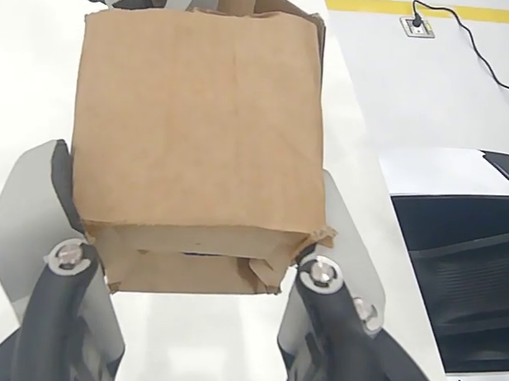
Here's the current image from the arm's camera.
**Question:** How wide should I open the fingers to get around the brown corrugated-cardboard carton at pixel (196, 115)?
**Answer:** Roughly 6.7 cm

